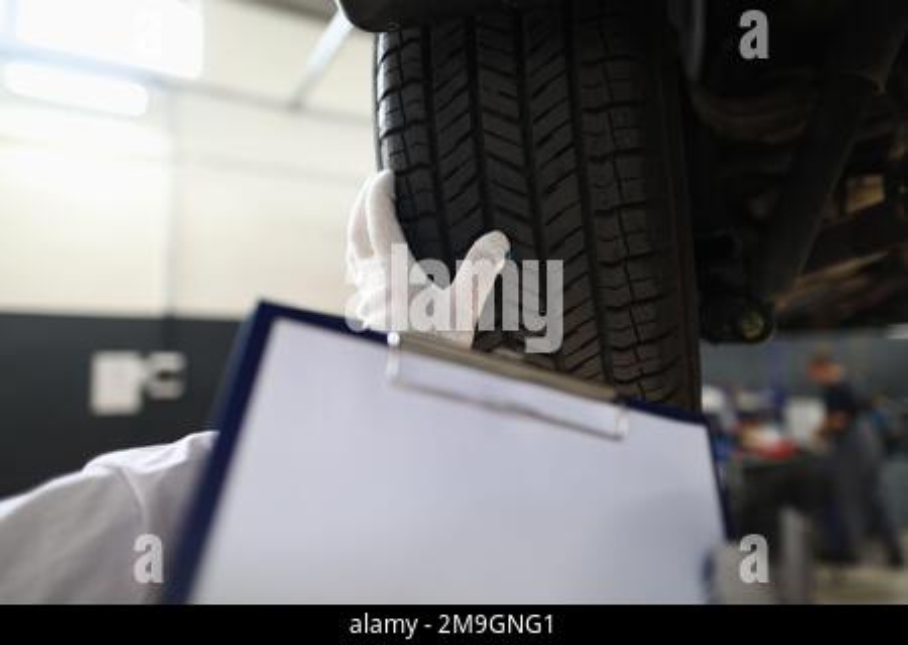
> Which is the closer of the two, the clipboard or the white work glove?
Pretty sure it's the clipboard.
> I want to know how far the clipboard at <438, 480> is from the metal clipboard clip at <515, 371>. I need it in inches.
~2 inches
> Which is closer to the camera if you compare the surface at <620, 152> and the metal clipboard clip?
Pretty sure it's the metal clipboard clip.
